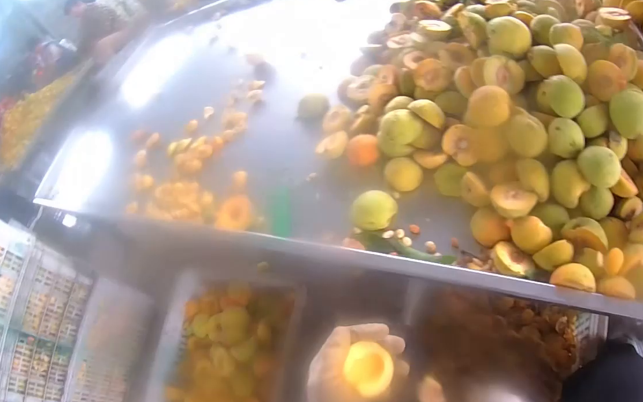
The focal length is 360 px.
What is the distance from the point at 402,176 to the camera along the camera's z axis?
1.786ft

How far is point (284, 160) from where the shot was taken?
74.1 centimetres

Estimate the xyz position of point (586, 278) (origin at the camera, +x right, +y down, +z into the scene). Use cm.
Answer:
(30.2, 7.5, 31.7)

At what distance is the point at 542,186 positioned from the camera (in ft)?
1.332

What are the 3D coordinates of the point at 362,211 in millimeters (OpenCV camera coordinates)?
(58, 15, 511)

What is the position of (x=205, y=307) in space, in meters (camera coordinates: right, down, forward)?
(-0.278, 0.240, 0.782)

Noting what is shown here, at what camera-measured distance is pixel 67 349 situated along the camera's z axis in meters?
0.840

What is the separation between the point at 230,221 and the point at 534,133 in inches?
20.05

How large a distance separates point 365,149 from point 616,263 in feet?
1.357

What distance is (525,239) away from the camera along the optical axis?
397 millimetres

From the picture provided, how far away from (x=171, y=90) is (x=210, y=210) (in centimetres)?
120.6

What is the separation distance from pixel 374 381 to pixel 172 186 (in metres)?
0.643

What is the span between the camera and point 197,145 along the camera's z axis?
83.1 centimetres

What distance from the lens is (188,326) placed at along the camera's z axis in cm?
78.2

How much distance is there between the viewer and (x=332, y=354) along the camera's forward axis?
0.325 m

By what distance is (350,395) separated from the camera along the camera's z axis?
315 millimetres
